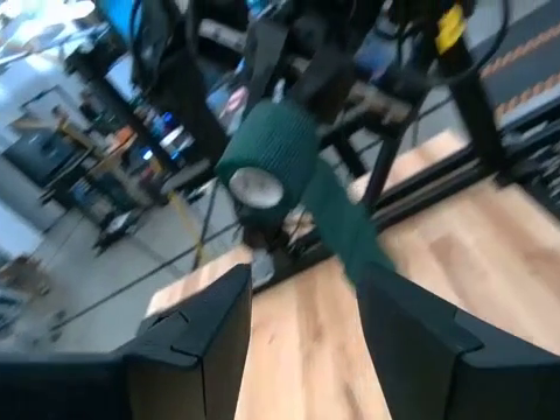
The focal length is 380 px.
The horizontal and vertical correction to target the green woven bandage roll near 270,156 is 13 mm to the left and 15 mm up.
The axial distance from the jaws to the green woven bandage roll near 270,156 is 101 mm.
